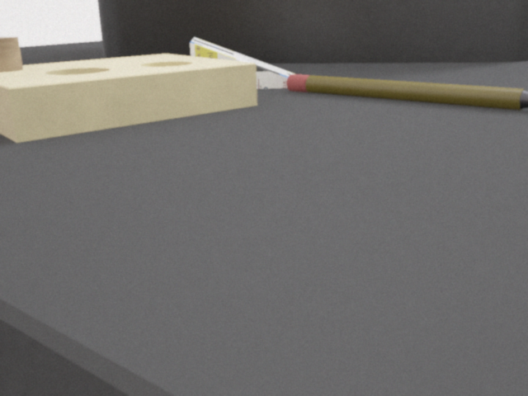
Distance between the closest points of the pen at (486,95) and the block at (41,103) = 39 millimeters
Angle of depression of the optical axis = 19°
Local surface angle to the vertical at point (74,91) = 0°
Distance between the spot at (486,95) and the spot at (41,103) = 190 millimeters
